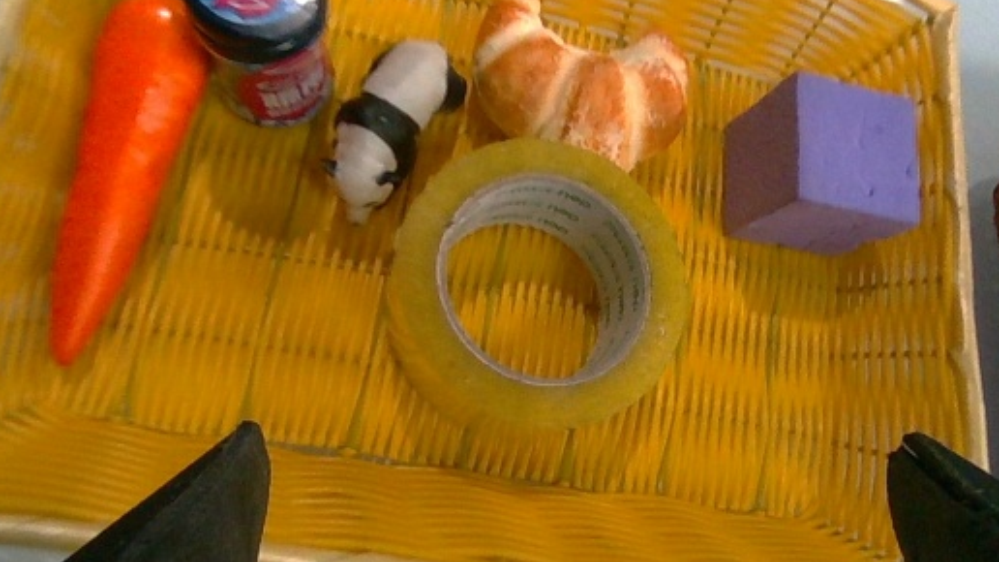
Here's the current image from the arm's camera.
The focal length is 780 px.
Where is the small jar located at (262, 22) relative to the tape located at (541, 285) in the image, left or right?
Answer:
Left.
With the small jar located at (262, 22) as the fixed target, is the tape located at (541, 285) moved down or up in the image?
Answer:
Up.
